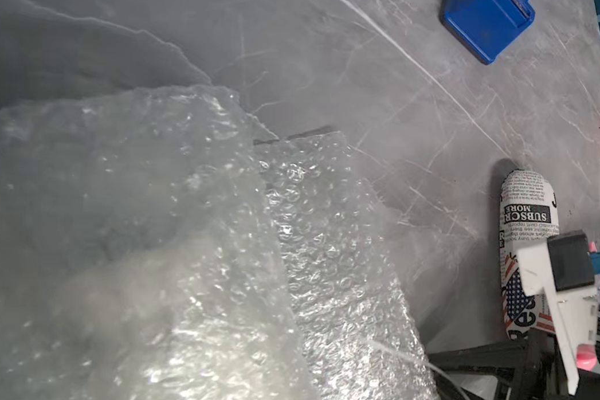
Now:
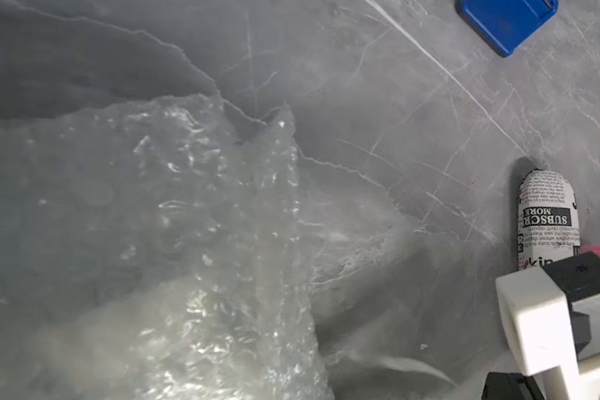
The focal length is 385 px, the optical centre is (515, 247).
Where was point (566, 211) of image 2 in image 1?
[546, 208]
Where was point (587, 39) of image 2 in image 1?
[568, 51]
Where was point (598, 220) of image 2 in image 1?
[580, 221]
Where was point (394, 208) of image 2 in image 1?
[378, 200]
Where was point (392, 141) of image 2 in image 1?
[376, 138]
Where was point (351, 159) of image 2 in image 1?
[336, 153]
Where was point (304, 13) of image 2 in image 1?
[295, 19]
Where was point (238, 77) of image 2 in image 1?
[232, 74]
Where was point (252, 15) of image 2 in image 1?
[246, 20]
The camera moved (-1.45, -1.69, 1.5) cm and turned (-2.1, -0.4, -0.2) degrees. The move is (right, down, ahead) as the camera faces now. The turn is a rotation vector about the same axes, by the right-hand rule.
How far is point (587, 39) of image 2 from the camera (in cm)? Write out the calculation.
In image 1: (568, 51)
Lens distortion: small, but non-square pixels can throw off triangulation
Depth ≈ 47.7 cm
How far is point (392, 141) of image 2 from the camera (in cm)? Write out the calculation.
In image 1: (376, 138)
Lens distortion: small, but non-square pixels can throw off triangulation
Depth ≈ 26.1 cm
